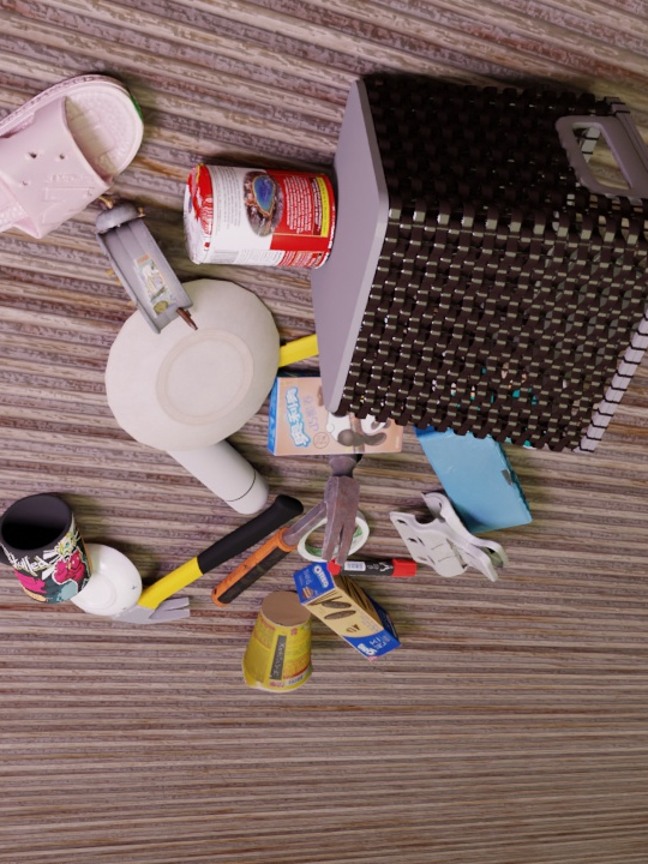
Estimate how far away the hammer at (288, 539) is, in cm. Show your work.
Edges: (359, 454), (220, 606)
Real size parallel to the image plane ≈ 24.7 cm
Size in the image = √((359 − 220)² + (606 − 454)²) = 206 px
Focal length ≈ 1100 px
Distance = focal length × real size / size in the image = 1100 × 24.7 / 206 = 131.9 cm
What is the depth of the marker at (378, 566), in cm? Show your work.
Edges: (329, 567), (417, 567)
Real size parallel to the image plane ≈ 11.8 cm
Size in the image = 417 − 329 = 88 px
Distance = focal length × real size / size in the image = 1100 × 11.8 / 88 = 147.5 cm
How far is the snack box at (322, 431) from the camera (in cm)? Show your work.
Edges: (267, 429), (404, 429)
Real size parallel to the image plane ≈ 15.0 cm
Size in the image = 404 − 267 = 137 px
Distance = focal length × real size / size in the image = 1100 × 15.0 / 137 = 120.4 cm
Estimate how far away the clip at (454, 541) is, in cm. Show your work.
Edges: (389, 513), (498, 579)
Real size parallel to the image plane ≈ 16.4 cm
Size in the image = √((498 − 389)² + (579 − 513)²) = 127 px
Distance = focal length × real size / size in the image = 1100 × 16.4 / 127 = 142.0 cm
